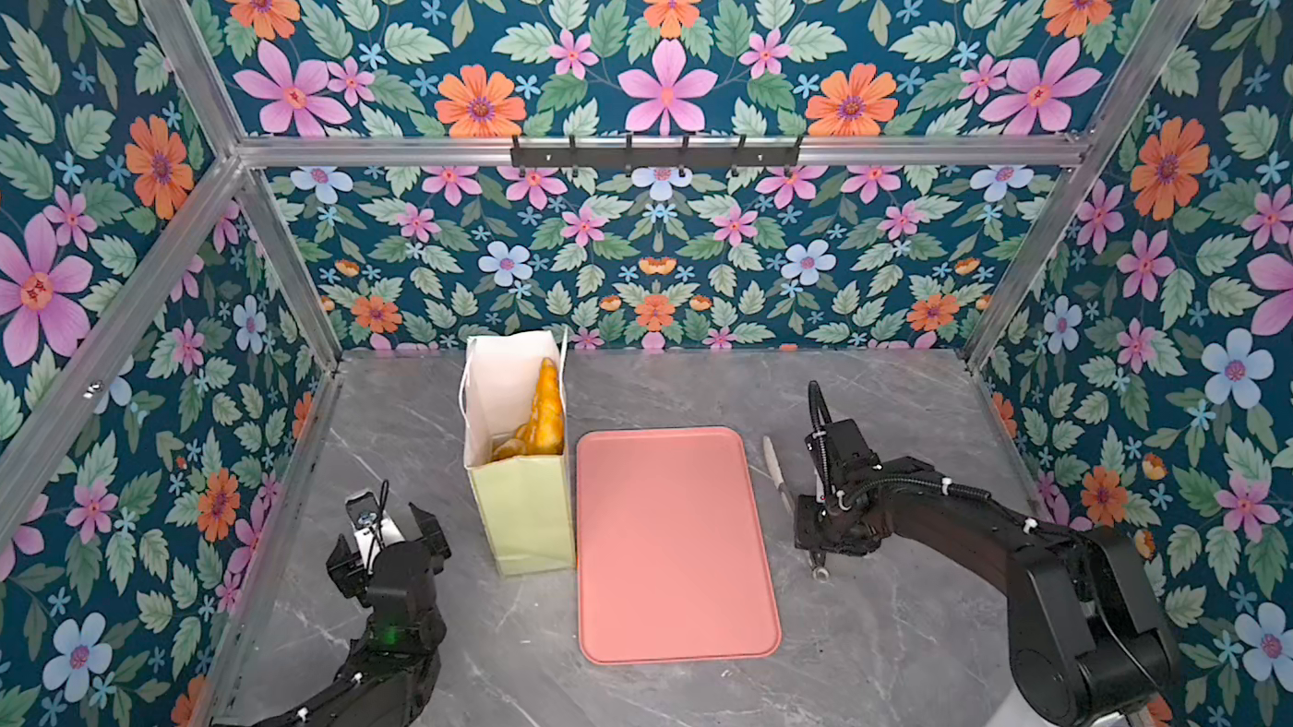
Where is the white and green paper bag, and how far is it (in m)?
(525, 504), 0.834 m
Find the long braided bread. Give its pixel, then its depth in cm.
(543, 433), 89.3 cm
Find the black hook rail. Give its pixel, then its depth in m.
(571, 157), 0.940 m
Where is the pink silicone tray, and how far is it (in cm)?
(674, 558), 97.2 cm
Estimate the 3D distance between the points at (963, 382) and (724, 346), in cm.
42.2
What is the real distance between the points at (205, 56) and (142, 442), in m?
0.493
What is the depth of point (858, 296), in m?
1.178
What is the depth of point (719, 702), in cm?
86.0
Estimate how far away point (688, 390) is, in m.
1.195
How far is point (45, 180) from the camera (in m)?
0.670
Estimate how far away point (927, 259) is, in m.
1.112
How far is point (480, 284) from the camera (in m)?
1.158
